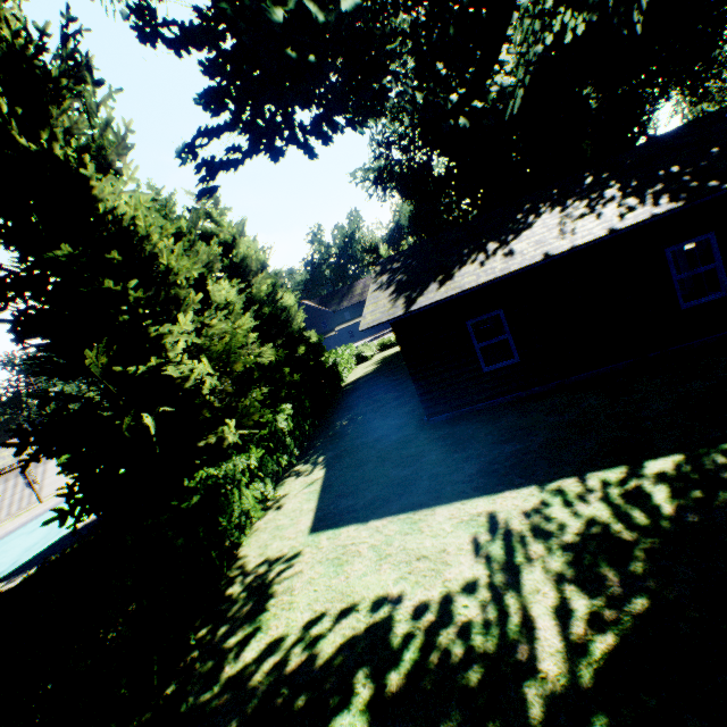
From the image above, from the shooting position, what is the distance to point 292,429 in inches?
541

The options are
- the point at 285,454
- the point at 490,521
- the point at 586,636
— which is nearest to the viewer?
the point at 586,636

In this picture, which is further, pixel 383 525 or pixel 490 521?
pixel 383 525

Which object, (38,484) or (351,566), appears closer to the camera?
(351,566)

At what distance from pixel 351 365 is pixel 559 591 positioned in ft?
86.1

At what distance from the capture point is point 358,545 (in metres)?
6.78

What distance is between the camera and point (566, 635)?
384cm

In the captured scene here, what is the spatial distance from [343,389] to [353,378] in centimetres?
263

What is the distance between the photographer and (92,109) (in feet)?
32.5

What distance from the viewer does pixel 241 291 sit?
20.5m

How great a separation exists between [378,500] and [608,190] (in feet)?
34.7

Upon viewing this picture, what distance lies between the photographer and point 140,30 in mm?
8383

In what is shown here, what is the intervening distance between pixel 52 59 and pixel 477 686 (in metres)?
17.7

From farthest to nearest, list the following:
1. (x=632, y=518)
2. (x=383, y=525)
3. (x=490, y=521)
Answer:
(x=383, y=525) → (x=490, y=521) → (x=632, y=518)

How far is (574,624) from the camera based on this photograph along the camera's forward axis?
3.92m

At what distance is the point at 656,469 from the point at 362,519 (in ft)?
17.1

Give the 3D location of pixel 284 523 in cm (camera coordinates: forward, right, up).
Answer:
(882, -192, -387)

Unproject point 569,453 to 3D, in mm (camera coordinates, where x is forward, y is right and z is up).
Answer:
(6992, 3966, -1737)

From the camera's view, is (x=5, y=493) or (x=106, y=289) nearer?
(x=106, y=289)

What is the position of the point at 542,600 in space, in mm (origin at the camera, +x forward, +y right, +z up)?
(4328, 2130, -2820)

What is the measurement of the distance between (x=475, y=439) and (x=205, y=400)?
6902mm

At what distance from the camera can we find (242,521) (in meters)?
8.20

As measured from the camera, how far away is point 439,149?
92.5 feet
